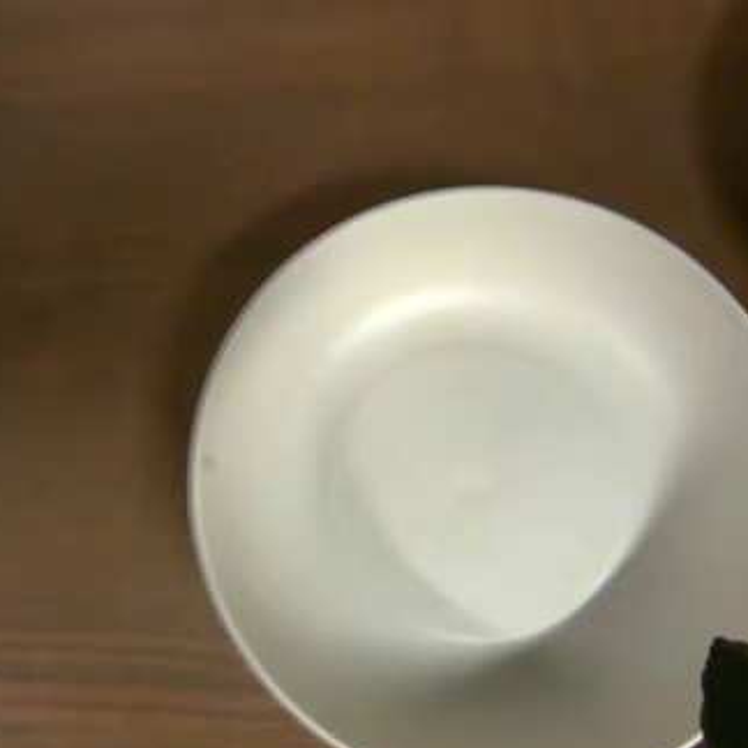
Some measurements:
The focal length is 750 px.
Q: To blur out the part of the bowl located at <504, 483> for privacy, which half of the image can stay sharp, right or left?
A: left
Q: Would the bowl located at <504, 483> be left of centre in a horizontally flipped copy of this image?
A: yes
